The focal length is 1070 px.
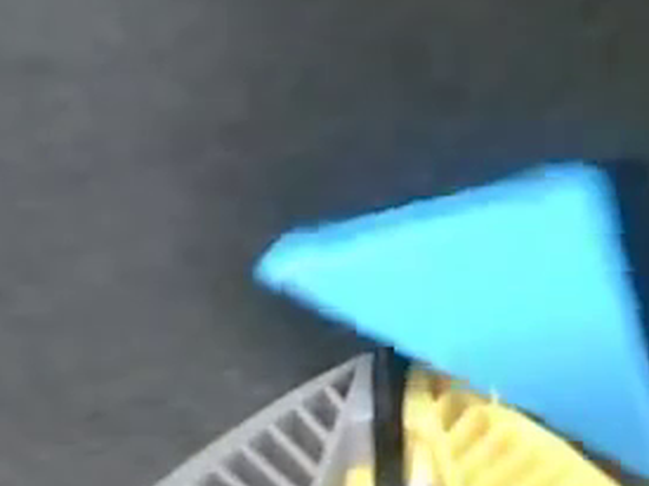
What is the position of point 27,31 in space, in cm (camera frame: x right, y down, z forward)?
(-3.1, -2.2, 11.7)

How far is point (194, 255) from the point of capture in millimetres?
123

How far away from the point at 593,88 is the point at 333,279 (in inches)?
1.36

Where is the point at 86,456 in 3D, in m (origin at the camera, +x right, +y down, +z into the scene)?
(-0.029, 0.026, 0.137)

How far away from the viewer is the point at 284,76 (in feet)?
0.370

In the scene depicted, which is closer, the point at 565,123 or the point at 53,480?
the point at 565,123

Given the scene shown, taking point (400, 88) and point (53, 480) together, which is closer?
point (400, 88)

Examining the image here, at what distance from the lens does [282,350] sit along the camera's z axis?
0.126 m

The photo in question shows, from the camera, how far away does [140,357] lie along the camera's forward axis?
0.129 m

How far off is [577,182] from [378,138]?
0.071ft

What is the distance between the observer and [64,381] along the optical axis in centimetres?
13.3

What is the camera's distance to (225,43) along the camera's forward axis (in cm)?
11.2

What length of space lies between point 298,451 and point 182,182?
0.032 metres

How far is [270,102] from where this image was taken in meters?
0.114

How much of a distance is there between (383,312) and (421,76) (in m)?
0.026

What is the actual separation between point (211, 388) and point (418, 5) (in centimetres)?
5.2

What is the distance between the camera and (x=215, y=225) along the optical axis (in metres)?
0.121

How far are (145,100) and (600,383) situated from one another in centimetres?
5.8

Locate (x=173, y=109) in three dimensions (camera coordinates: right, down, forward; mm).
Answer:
(-16, -14, 116)

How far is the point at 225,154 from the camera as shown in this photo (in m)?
0.118
